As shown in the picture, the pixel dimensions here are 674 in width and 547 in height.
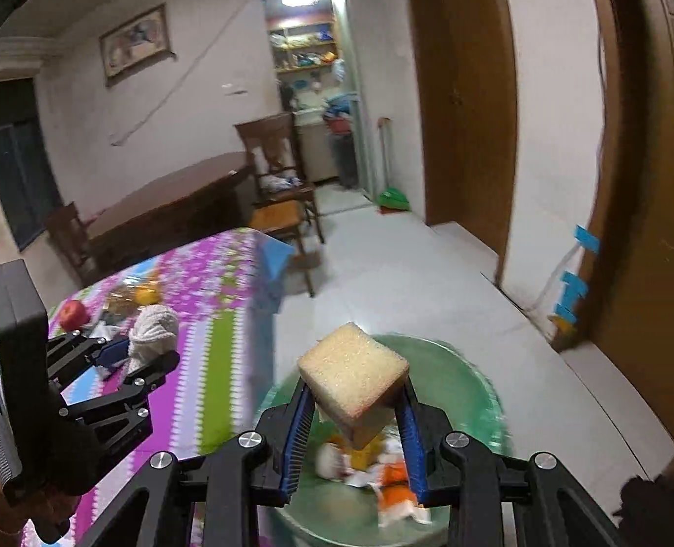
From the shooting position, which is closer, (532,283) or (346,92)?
(532,283)

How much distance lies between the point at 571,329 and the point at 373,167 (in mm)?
2087

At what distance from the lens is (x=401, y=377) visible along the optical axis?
0.097 meters

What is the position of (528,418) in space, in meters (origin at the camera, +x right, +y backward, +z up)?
(0.716, -0.860, -0.526)

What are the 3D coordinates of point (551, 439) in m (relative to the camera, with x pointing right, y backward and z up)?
(0.775, -0.757, -0.583)

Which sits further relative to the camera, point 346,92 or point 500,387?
point 346,92

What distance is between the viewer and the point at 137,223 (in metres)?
1.188

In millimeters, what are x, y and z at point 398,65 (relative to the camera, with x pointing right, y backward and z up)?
(415, -1779, 1530)

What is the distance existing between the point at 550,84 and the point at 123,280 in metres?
1.519

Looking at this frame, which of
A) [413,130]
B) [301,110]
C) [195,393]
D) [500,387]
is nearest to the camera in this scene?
[195,393]

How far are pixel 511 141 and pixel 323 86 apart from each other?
303.2cm

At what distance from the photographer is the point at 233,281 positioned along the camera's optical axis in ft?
1.710

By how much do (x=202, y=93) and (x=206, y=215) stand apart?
108.2 cm

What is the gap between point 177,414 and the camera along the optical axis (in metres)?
0.289

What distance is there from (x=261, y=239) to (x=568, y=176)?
1.079 metres

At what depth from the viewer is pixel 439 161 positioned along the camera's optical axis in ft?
6.412

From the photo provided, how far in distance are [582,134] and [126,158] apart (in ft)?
9.491

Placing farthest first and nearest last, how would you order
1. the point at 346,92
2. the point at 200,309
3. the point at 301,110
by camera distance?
1. the point at 301,110
2. the point at 346,92
3. the point at 200,309

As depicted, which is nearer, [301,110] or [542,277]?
[542,277]

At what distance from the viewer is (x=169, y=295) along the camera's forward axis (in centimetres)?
53.0

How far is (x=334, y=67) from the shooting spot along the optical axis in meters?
2.857

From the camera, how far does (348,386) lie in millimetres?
95

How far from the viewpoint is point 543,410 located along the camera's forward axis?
0.866 metres
